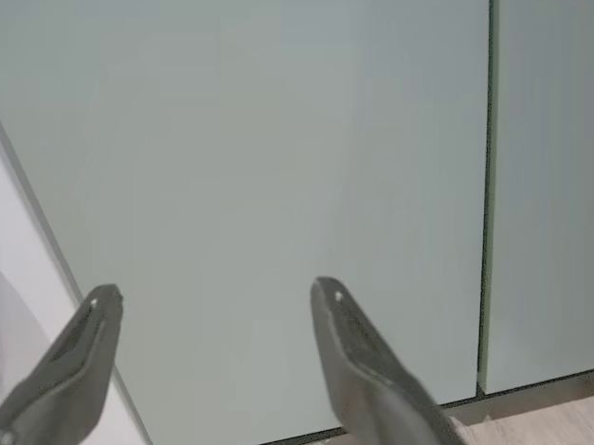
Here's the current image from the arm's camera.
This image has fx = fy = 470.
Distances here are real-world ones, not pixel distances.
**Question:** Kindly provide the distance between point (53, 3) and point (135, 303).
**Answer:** It comes to 28.0 cm.

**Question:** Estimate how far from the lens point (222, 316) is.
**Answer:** Depth: 47.8 cm.

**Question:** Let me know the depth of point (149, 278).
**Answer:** Depth: 43.6 cm.

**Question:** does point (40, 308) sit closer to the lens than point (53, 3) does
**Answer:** no

